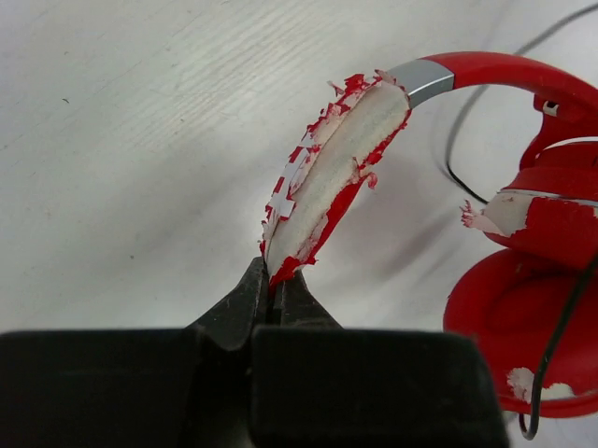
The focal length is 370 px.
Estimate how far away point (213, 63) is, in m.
0.224
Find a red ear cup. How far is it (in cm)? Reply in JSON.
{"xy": [551, 195], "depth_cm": 14.2}
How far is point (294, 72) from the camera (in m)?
0.236
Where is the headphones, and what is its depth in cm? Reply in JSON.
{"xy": [505, 303], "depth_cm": 16.7}
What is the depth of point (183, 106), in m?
0.225
